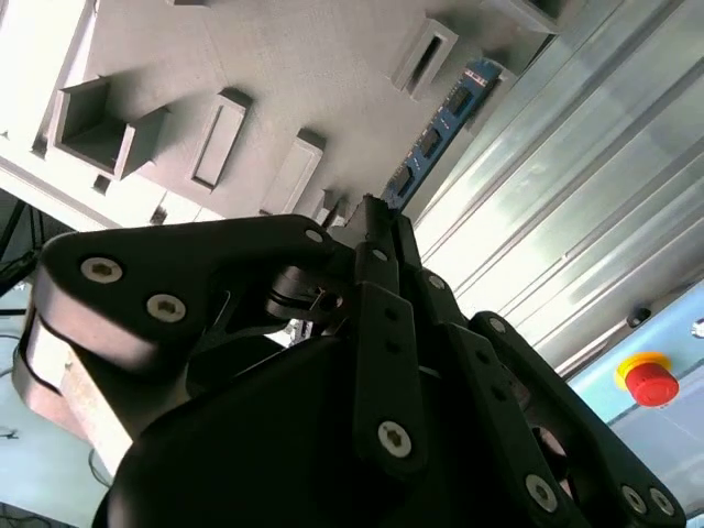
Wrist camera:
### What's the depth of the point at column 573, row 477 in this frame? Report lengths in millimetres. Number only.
93

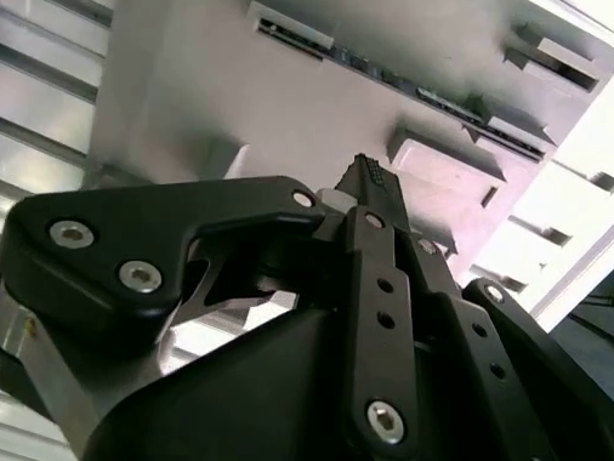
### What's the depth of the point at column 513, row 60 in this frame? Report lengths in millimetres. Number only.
201

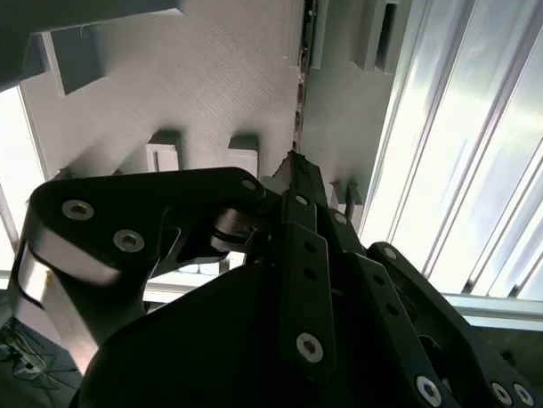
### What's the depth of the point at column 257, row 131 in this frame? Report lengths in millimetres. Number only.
208

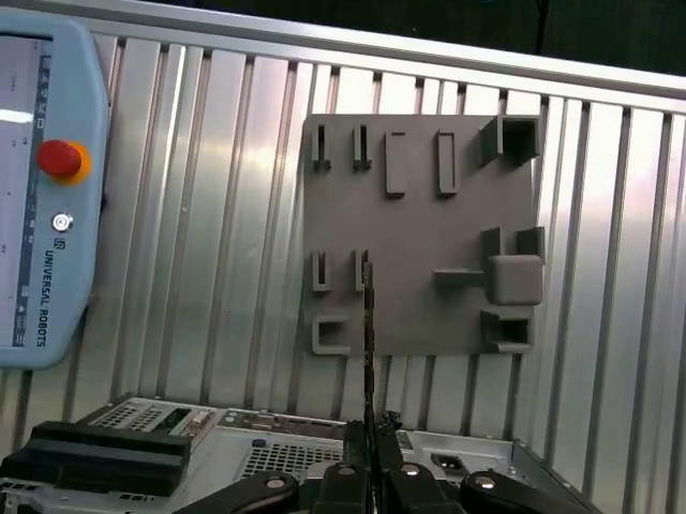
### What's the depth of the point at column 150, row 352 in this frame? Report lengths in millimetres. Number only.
377

